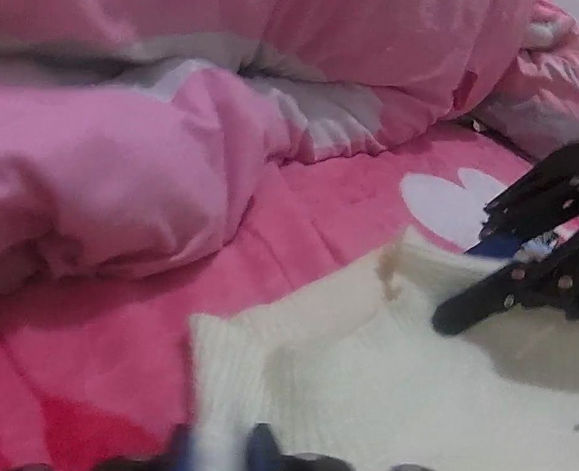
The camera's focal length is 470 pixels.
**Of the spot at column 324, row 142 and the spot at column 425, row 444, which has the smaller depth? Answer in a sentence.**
Of the two, the spot at column 324, row 142 and the spot at column 425, row 444, the one nearest the camera is the spot at column 425, row 444.

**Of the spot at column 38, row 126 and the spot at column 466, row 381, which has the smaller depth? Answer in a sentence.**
Of the two, the spot at column 38, row 126 and the spot at column 466, row 381, the one nearest the camera is the spot at column 38, row 126.

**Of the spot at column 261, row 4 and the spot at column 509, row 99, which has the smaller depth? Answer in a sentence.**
Of the two, the spot at column 261, row 4 and the spot at column 509, row 99, the one nearest the camera is the spot at column 261, row 4.

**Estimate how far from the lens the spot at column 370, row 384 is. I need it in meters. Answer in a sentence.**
Seen from the camera, the spot at column 370, row 384 lies at a depth of 0.172 m.

